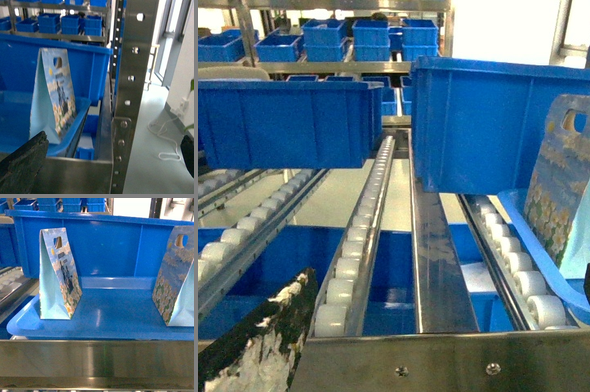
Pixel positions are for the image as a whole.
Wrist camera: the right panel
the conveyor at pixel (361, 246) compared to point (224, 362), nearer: point (224, 362)
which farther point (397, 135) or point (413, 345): point (397, 135)
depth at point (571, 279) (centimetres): 27.3
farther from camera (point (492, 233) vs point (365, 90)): point (365, 90)
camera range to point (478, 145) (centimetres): 42.7
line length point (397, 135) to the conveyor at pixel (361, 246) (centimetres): 72.3
